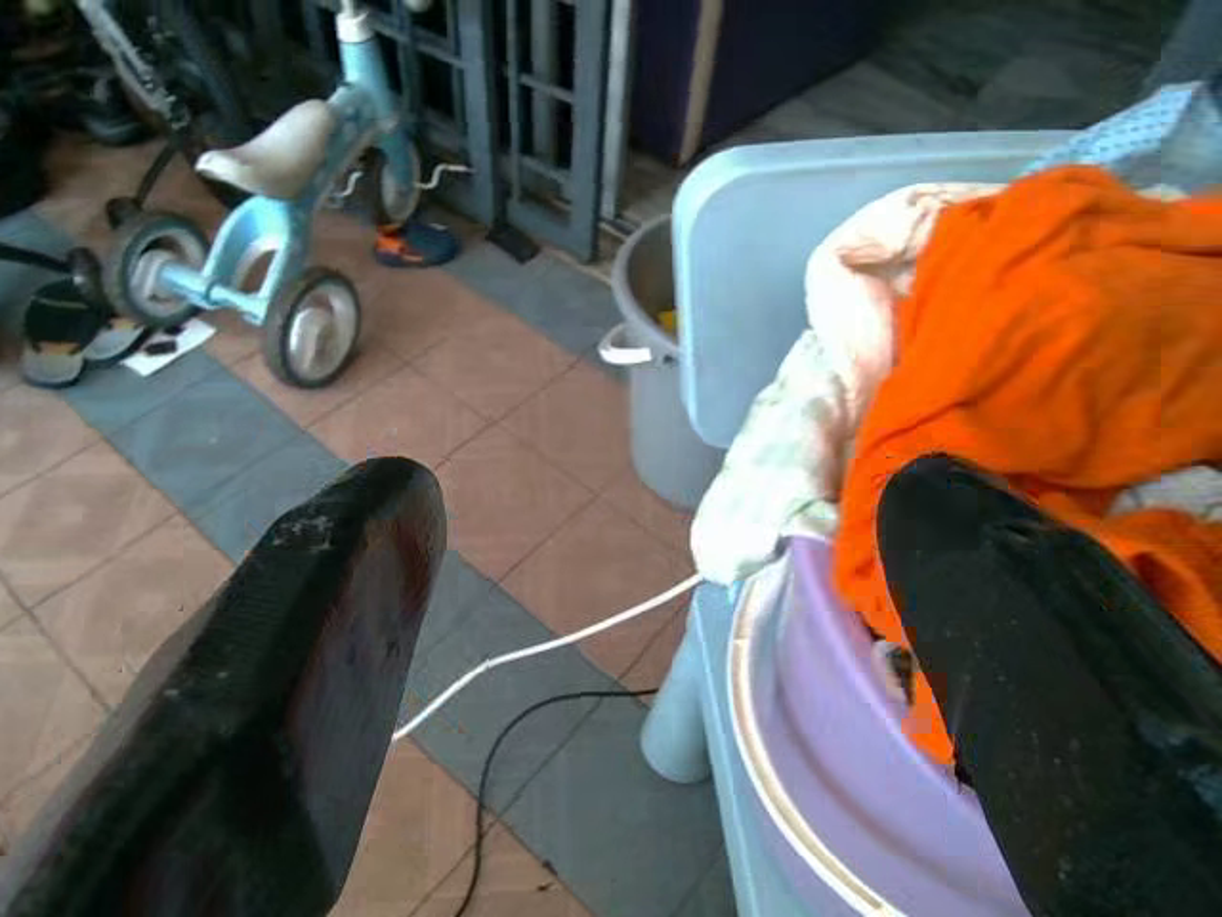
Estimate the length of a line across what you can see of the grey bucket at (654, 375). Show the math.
Actual size ≈ 34.0 cm
Opposite edges: (624, 244), (685, 506)
Size in pixels = √((685 − 624)² + (506 − 244)²) = 269 px
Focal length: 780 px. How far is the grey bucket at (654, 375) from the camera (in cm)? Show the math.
Distance from the camera = focal length × actual size ÷ size in pixels = 780 × 34.0 ÷ 269 = 98.6 cm
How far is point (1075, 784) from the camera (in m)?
0.065
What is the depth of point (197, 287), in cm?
111.2
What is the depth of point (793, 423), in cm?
34.0
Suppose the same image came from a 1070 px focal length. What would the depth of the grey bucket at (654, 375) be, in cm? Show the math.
Distance from the camera = focal length × actual size ÷ size in pixels = 1070 × 34.0 ÷ 269 = 135.2 cm
